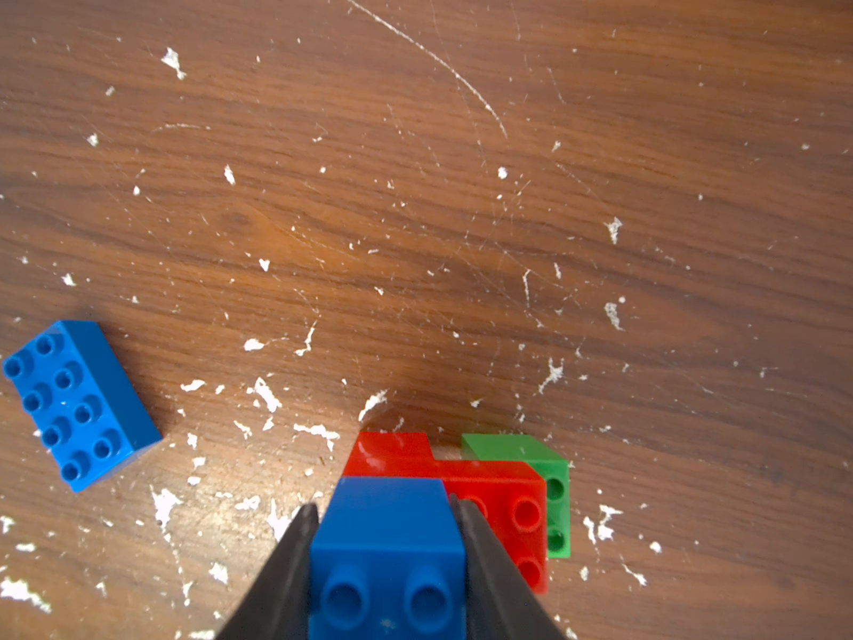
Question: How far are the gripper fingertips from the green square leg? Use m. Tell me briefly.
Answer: About 0.071 m.

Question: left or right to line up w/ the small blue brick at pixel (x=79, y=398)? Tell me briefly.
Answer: I'm going with left.

